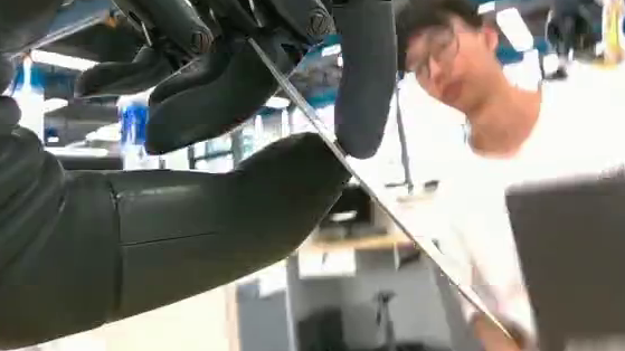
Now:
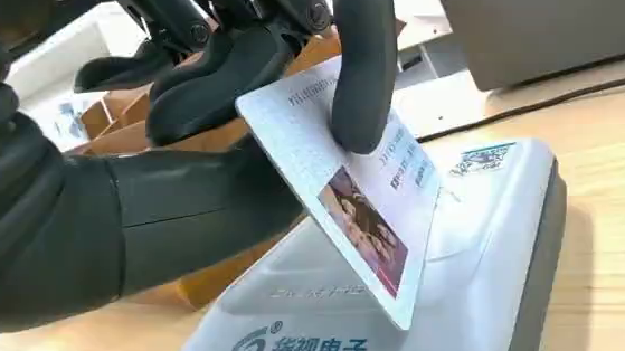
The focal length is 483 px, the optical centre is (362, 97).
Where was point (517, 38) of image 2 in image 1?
out of view
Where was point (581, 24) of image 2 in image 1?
out of view
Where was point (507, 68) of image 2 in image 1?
out of view
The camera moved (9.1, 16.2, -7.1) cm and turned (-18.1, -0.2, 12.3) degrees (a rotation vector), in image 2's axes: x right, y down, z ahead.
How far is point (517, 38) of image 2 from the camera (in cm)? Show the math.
Same point in image 1: out of view, so can't triangulate
Depth by eye ≈ 39.0 cm
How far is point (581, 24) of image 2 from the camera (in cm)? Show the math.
Same point in image 1: out of view, so can't triangulate
Depth by eye ≈ 36.8 cm
